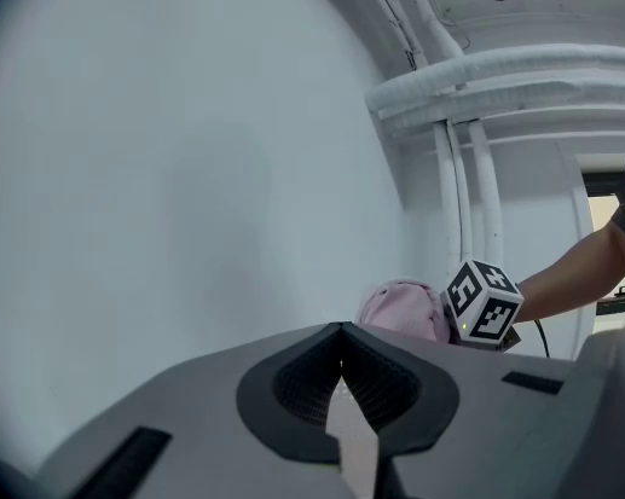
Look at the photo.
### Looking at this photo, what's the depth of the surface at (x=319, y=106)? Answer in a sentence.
Looking through the camera, the surface at (x=319, y=106) is about 46.0 centimetres away.

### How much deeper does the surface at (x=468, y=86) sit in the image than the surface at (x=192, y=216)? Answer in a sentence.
Along the optical axis, the surface at (x=468, y=86) lies beyond the surface at (x=192, y=216) by 20.0 centimetres.

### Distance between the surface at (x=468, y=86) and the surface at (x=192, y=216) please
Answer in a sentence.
The vector from the surface at (x=468, y=86) to the surface at (x=192, y=216) has a length of 116.2 centimetres.

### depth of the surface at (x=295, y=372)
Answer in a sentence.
Measured from the camera, the surface at (x=295, y=372) is 7.1 centimetres away.

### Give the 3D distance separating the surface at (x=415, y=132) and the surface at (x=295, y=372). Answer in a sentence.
Measured in 3D, the distance from the surface at (x=415, y=132) to the surface at (x=295, y=372) is 120.5 centimetres.

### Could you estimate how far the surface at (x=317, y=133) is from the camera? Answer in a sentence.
The camera is separated from the surface at (x=317, y=133) by 46.1 centimetres.

